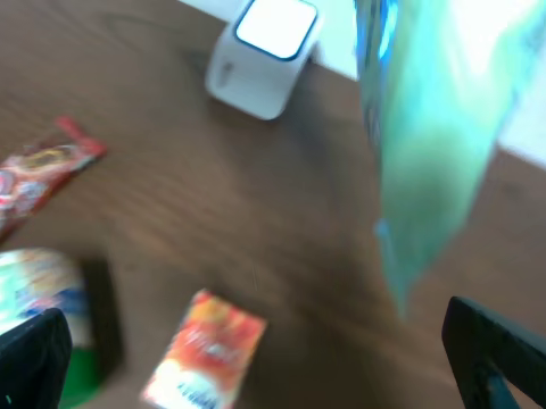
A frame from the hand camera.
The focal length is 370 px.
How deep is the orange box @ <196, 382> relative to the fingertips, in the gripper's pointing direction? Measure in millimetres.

Roughly 84 mm ahead of the tips.

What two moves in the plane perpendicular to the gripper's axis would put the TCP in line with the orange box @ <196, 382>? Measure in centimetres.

Shift 3.2 cm to the left and 11.8 cm down.

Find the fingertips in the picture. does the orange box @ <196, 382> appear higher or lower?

The orange box @ <196, 382> is lower in the picture.

